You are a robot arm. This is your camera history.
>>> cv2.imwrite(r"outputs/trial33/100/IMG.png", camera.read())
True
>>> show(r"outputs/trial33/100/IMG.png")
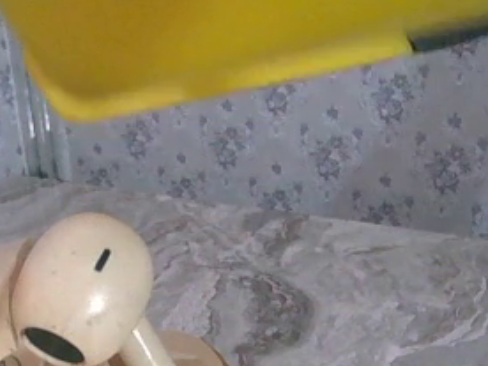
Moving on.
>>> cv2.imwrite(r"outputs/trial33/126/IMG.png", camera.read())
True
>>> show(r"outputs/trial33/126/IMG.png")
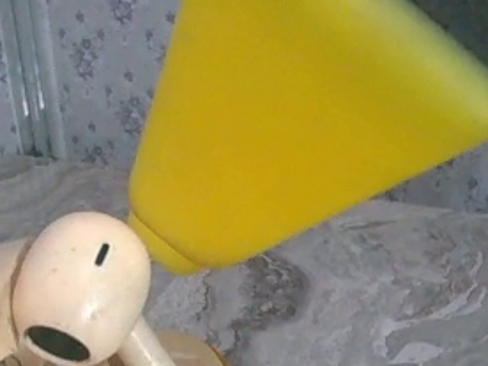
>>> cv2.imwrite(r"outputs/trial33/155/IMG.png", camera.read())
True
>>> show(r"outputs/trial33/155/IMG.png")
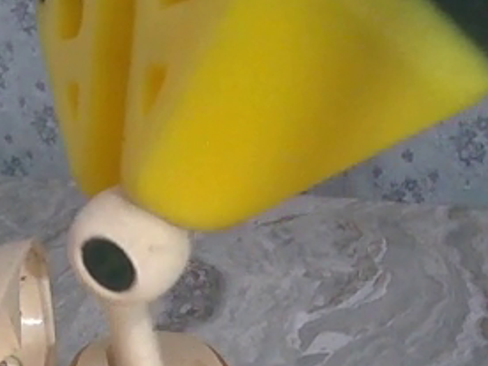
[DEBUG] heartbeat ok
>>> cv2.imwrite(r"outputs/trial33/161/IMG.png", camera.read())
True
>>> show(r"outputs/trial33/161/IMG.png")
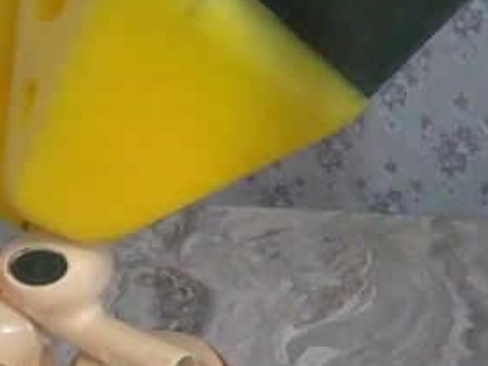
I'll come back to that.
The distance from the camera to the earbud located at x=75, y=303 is 8 cm.
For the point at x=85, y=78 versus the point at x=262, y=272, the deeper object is the point at x=262, y=272.
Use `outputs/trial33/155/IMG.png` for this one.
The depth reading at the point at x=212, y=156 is 8 cm.
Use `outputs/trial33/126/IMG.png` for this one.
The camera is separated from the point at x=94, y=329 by 7 cm.
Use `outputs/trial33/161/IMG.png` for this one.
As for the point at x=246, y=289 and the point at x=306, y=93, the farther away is the point at x=246, y=289.
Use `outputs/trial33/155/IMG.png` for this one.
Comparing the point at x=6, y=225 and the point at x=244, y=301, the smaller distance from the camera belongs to the point at x=244, y=301.
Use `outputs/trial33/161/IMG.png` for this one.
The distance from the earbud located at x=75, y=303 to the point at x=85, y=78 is 3 cm.
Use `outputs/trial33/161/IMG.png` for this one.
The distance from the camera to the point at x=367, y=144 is 72 cm.
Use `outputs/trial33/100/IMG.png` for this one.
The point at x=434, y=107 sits 69 cm from the camera.
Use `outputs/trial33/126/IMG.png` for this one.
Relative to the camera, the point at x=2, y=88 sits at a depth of 82 cm.
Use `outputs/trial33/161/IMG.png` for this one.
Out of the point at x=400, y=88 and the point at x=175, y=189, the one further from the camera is the point at x=400, y=88.
